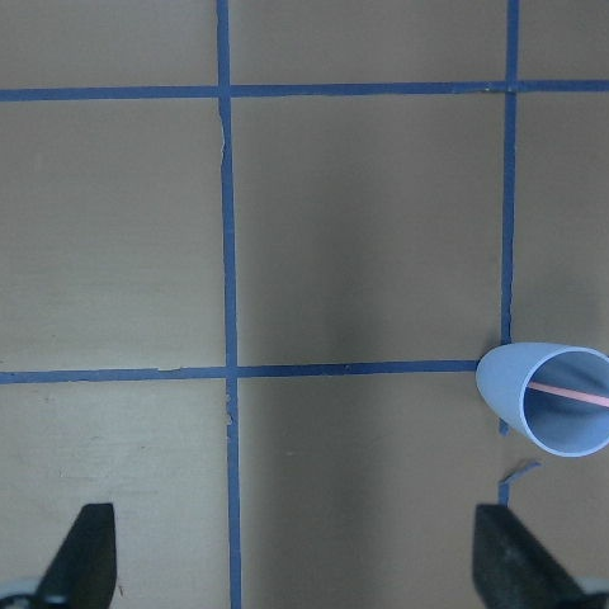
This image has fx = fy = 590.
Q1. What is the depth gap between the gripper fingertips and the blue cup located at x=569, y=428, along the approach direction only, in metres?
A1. 0.286 m

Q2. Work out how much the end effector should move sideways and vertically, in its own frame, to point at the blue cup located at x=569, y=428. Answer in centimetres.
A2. Right 23.8 cm / down 6.7 cm

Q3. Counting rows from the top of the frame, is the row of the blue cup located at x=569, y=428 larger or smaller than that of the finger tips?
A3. Smaller

